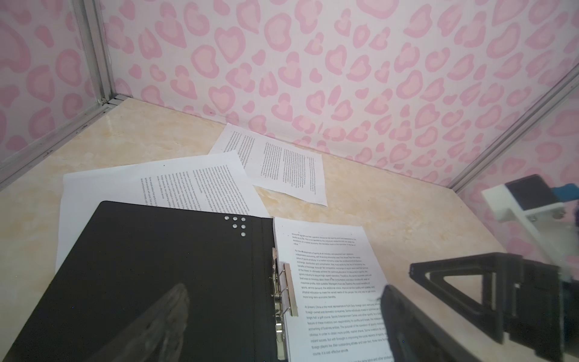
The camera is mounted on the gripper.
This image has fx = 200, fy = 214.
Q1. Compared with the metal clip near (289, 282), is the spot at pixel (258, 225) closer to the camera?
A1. no

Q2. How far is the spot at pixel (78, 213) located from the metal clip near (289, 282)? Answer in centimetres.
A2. 31.8 cm

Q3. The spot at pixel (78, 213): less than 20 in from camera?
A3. yes

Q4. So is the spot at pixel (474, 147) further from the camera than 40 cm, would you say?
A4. yes

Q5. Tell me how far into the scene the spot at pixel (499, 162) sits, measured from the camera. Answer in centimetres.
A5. 68.7 cm

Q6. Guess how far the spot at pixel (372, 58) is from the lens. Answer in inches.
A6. 20.8 in

